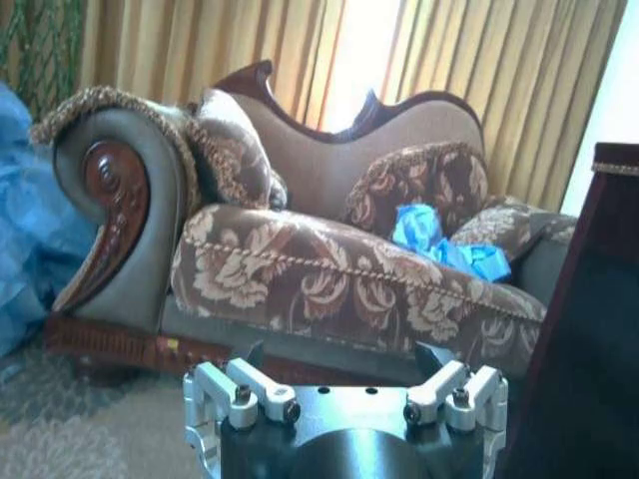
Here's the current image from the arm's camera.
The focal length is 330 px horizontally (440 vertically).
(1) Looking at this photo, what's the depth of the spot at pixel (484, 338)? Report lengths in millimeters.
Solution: Its depth is about 1044 millimeters.
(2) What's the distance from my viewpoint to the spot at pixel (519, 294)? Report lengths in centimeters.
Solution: About 116.6 centimeters from the camera.
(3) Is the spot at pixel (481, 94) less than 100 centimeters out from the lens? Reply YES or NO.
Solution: NO.
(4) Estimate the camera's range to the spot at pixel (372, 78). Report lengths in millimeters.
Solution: That's 2326 millimeters.
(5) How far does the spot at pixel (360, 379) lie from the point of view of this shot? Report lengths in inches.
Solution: 40.6 inches.
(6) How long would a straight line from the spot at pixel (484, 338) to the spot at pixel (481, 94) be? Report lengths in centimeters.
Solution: Somewhere around 201.0 centimeters.
